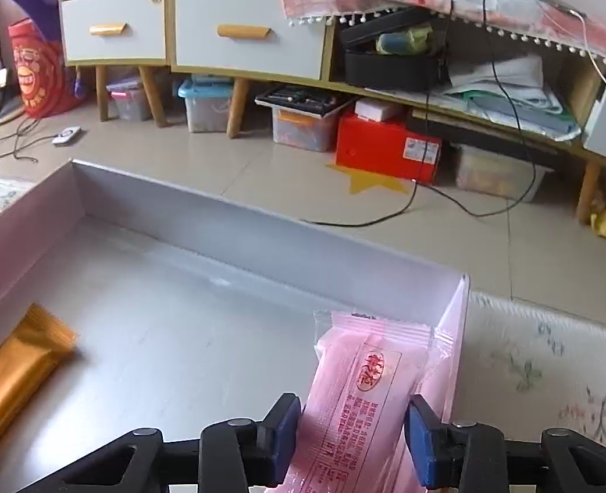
Between the spot at (59,138) and the spot at (524,248), the greater distance from the camera belongs to the spot at (59,138).
The real-world distance between the spot at (137,54) and the spot at (59,138) is approximately 13.2 inches.
As for the spot at (137,54) and the spot at (142,300), the farther away is the spot at (137,54).
In this image, the depth of the spot at (389,140) is roughly 35.4 inches.
